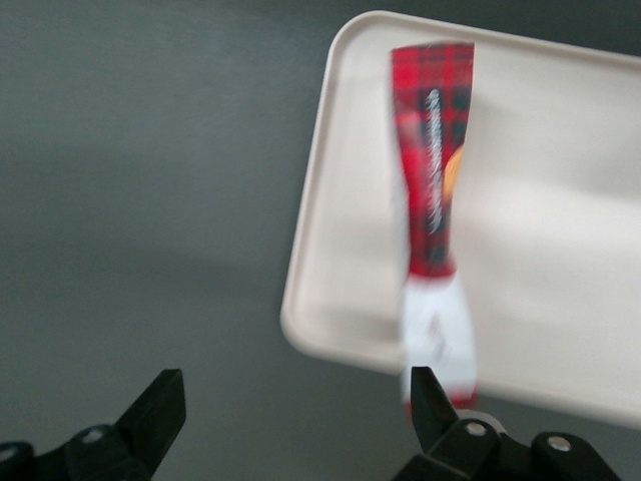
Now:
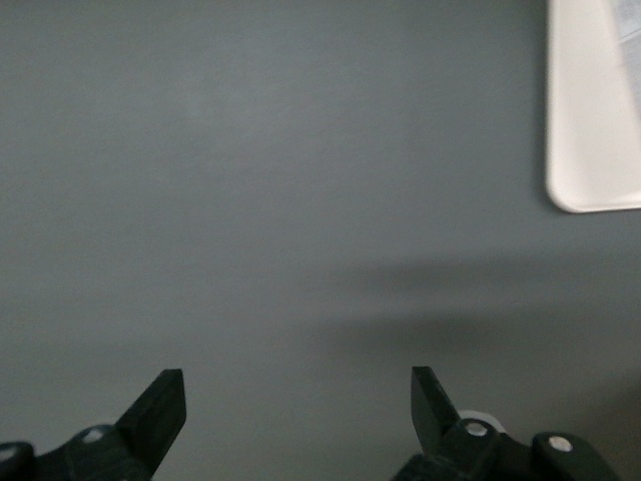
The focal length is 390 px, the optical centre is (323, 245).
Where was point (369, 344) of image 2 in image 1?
[73, 418]
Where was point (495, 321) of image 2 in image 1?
[211, 434]
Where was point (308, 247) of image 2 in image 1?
[18, 300]
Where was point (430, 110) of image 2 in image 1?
[169, 192]
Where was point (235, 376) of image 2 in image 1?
out of view
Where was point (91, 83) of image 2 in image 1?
out of view
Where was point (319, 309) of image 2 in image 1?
[24, 368]
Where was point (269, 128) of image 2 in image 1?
out of view
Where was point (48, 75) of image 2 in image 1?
out of view
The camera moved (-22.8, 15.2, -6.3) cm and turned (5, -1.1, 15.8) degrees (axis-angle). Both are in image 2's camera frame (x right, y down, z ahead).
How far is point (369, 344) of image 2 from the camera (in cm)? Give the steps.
Same point in image 1: (73, 418)
Lens distortion: small
Without the rotation = (73, 418) rotated by (-5, 1.1, -15.8) degrees = (134, 522)
Disparity in x = 134 - 369 = -235 px
Pixels from centre = 134 - 323 = -189 px
Depth = (focal length * move right - pixels from centre * move ahead) / disparity = (390 * (-22.8) - (-189) * (-6.3)) / (-235) = (-8892 - 1190.7) / (-235) = -10082.7 / (-235) = 42.9 cm
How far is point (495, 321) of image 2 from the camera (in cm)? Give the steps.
Same point in image 1: (211, 434)
Lens distortion: small
Without the rotation = (211, 434) rotated by (-5, 1.1, -15.8) degrees = (276, 501)
Disparity in x = 276 - 495 = -219 px
Pixels from centre = 276 - 323 = -47 px
Depth = (focal length * move right - pixels from centre * move ahead) / disparity = (390 * (-22.8) - (-47) * (-6.3)) / (-219) = (-8892 - 296.1) / (-219) = -9188.1 / (-219) = 42.0 cm
